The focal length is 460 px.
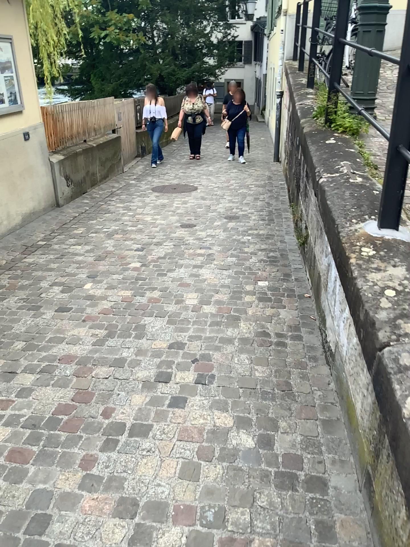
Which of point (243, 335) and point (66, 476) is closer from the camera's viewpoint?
point (66, 476)

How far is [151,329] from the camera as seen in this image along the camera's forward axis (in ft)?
9.43

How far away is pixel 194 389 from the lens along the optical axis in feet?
7.50

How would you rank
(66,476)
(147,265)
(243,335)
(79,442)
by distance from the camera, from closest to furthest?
1. (66,476)
2. (79,442)
3. (243,335)
4. (147,265)

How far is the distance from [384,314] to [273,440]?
2.65 ft

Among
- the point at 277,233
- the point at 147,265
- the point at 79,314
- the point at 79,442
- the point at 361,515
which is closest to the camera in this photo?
the point at 361,515

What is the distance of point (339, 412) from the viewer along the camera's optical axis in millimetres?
2090

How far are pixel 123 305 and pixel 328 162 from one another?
1664 millimetres

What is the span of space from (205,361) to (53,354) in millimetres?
866

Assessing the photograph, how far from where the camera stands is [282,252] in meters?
4.16

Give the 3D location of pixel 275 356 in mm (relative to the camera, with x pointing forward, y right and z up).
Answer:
(2551, 400, -500)

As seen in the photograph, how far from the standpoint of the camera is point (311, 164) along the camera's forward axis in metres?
2.97

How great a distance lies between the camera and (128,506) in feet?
5.38

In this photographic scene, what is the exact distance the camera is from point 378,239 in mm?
1880

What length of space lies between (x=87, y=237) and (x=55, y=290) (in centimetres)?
138

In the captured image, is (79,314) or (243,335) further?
(79,314)

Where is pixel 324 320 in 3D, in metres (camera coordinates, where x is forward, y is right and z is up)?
(2.87, 0.76, -0.33)

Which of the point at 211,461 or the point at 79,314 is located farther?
the point at 79,314

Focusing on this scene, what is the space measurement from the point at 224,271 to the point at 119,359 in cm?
145

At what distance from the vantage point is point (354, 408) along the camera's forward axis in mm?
1984

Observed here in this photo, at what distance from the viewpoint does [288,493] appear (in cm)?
169

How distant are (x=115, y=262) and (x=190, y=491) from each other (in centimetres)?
256

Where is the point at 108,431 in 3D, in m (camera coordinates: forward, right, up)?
(2.00, -0.42, -0.72)
